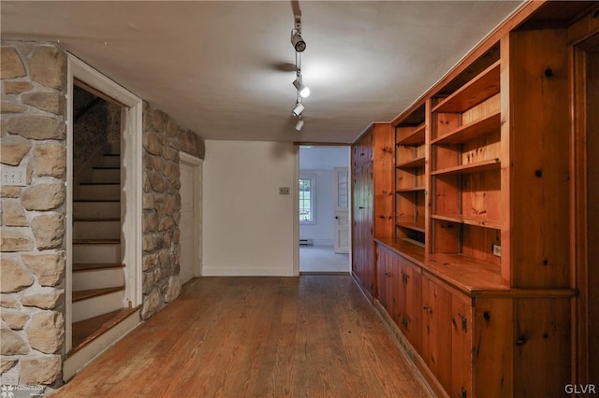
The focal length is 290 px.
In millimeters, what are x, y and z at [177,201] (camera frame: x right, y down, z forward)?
(-1550, 30, 3652)

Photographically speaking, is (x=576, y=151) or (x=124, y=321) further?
(x=124, y=321)

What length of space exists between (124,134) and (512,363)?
10.9 ft

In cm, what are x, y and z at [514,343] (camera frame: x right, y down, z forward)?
(105, 71, 141)

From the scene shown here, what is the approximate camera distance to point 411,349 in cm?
222

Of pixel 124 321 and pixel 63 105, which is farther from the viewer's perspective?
pixel 124 321

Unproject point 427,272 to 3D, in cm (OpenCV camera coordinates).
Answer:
(89, 51, 199)

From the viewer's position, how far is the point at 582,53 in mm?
1412

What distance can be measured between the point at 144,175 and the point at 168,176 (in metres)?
0.56

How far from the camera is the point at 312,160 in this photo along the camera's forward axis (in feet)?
26.2

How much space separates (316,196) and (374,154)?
4.61 meters

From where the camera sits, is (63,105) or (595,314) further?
(63,105)

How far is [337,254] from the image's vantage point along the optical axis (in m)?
6.60

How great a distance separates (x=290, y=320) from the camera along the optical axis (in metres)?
2.94

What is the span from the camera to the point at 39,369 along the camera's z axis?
5.89ft

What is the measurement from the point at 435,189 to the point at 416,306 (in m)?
0.96

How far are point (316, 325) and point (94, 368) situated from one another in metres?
1.82

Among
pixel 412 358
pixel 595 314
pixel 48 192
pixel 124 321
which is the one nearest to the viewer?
pixel 595 314

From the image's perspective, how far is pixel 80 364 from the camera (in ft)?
6.79

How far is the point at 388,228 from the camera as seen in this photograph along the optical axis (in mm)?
3406

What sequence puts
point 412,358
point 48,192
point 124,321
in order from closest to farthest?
point 48,192 → point 412,358 → point 124,321

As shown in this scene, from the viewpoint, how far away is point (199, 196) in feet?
15.0

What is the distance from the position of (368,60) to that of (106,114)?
3654mm
